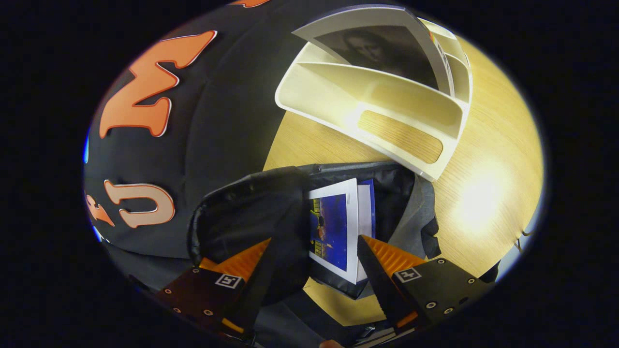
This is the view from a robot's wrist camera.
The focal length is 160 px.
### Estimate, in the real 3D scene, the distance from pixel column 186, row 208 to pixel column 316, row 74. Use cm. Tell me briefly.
About 63.6 centimeters, straight-line.

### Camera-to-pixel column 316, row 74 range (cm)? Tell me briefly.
It's 20.3 centimeters away.

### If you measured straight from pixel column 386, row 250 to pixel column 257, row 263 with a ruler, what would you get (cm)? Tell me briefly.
About 10.3 centimeters apart.

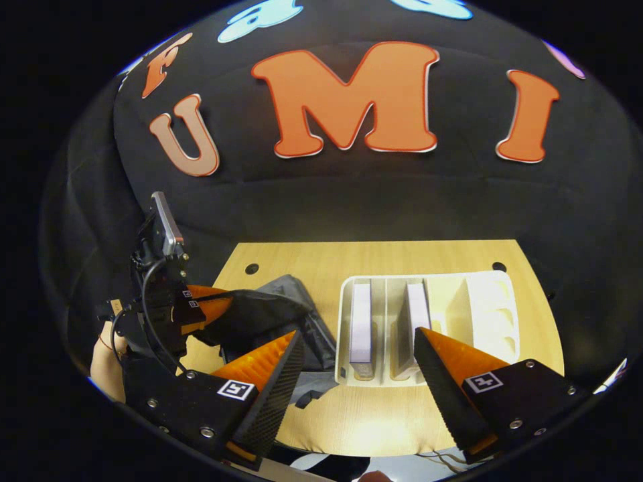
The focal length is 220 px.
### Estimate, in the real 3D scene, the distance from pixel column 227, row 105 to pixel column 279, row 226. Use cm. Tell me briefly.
About 49.9 centimeters, straight-line.

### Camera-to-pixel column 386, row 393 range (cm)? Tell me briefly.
It's 34.9 centimeters away.

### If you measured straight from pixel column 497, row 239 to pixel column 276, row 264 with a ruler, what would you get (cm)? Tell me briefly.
About 85.5 centimeters apart.

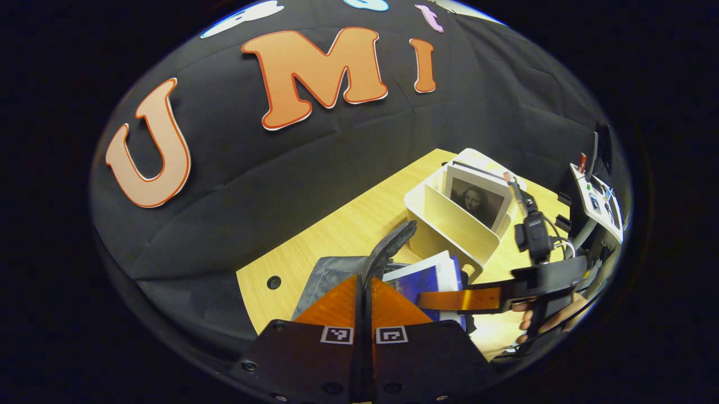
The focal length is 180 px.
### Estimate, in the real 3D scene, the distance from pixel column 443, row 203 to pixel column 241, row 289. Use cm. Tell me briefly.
About 71.2 centimeters, straight-line.

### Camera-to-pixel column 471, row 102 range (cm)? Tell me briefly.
It's 75.4 centimeters away.

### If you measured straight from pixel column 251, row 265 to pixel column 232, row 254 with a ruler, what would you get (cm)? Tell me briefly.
About 10.5 centimeters apart.

